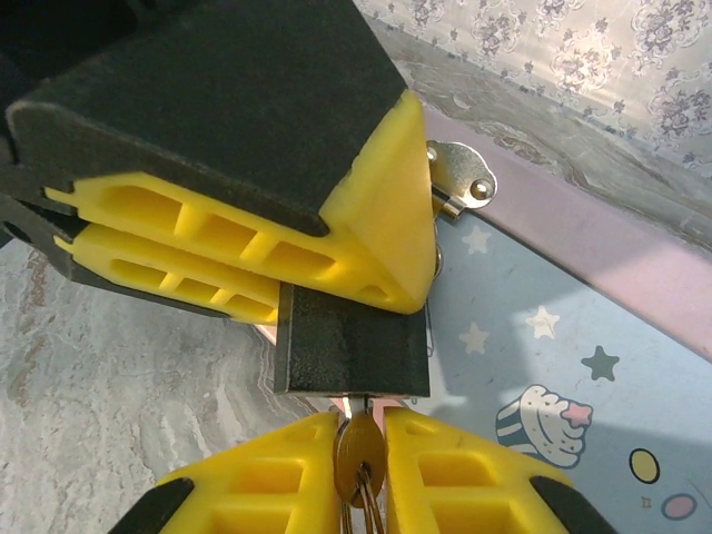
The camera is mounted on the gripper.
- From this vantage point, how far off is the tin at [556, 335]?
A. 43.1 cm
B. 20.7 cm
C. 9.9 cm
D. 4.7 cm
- C
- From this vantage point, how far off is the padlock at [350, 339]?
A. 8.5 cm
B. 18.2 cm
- A
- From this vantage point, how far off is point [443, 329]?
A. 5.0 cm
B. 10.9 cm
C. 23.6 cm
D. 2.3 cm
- B
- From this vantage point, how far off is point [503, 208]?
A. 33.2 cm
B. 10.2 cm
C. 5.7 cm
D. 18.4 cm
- B
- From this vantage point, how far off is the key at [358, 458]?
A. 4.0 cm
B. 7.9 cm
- B
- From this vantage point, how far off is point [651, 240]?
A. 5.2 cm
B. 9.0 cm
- B
